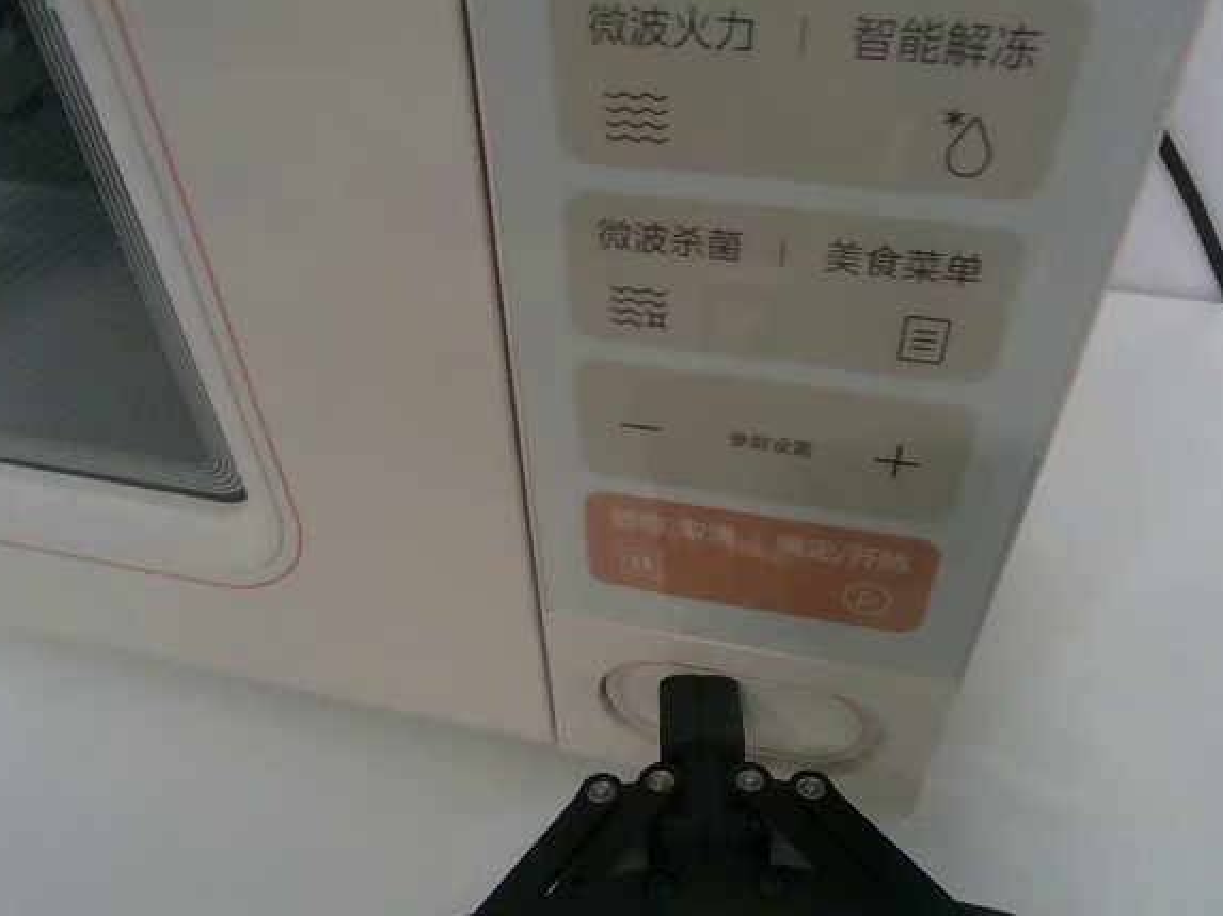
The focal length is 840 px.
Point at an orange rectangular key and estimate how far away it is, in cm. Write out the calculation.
Location: (754, 564)
Opposite edges: (587, 537), (931, 588)
Span in pixels = sqrt((931 - 587)^2 + (588 - 537)^2) = 348 px
True span: about 5.8 cm
Depth = focal length * true span / span in pixels = 840 * 5.8 / 348 = 14.0 cm
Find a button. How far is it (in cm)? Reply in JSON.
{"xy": [803, 722], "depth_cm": 16.8}
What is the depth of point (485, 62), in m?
0.10
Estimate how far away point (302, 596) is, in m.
0.18
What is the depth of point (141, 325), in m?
0.15
